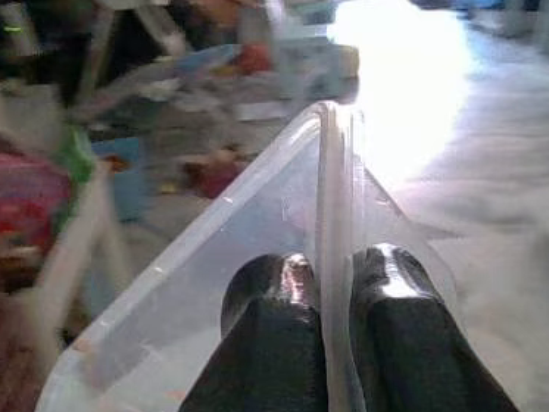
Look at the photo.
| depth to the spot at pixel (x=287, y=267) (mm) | 85 |
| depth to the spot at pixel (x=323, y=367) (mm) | 67 |
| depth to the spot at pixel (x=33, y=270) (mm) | 815 |
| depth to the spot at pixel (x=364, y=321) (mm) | 76 |
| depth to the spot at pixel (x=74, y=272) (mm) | 931 |
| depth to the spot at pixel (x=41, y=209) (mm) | 922 |
